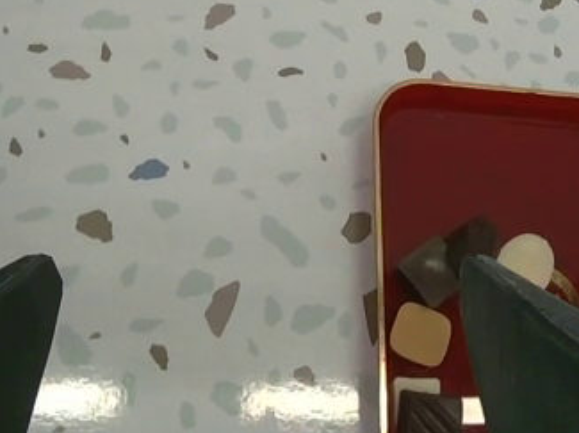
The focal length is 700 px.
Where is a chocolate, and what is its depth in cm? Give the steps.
Position in the image: (428, 416)
Edge pixels: (399, 421), (461, 427)
Size in the image = sqrt((461 - 399)^2 + (427 - 421)^2) = 62 px
True size ≈ 2.7 cm
Depth = focal length * true size / size in the image = 700 * 2.7 / 62 = 30.5 cm
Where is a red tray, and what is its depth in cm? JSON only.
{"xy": [570, 168], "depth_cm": 39.0}
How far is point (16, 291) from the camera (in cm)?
12.5
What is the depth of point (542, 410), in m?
0.10
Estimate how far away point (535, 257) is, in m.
0.34
